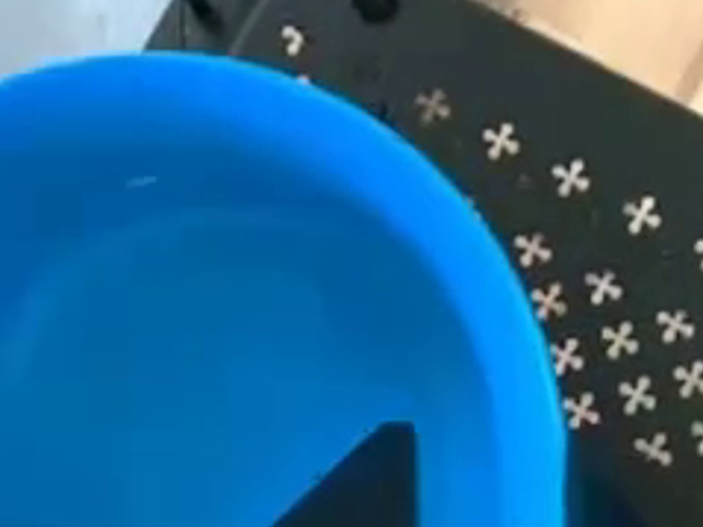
- For the point at (569, 60) and the point at (616, 39), which is farther from the camera?
A. the point at (616, 39) B. the point at (569, 60)
- A.
- Please give distance of the point at (645, 101) from the point at (483, 75). Answer in centimetres.
- 3.4 cm.
- Guess how far the point at (645, 101) is from the lens.
A. 4.9 cm B. 9.7 cm C. 19.3 cm
- C.
